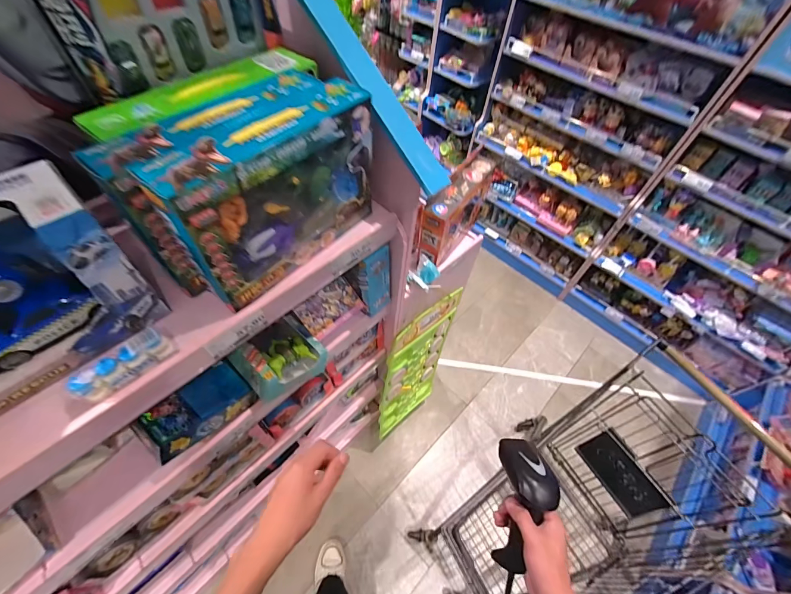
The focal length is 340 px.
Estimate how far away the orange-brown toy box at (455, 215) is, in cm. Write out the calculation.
Opposite edges: (495, 163), (416, 251)
Physical span ≈ 31.2 cm
Apparent span = √((495 − 416)² + (251 − 163)²) = 118 px
Depth = focal length × physical span / apparent span = 340 × 31.2 / 118 = 89.9 cm
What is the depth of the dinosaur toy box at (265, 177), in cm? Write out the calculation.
Opposite edges: (173, 231), (369, 95)
Physical span ≈ 34.1 cm
Apparent span = √((369 − 173)² + (231 − 95)²) = 239 px
Depth = focal length × physical span / apparent span = 340 × 34.1 / 239 = 48.5 cm
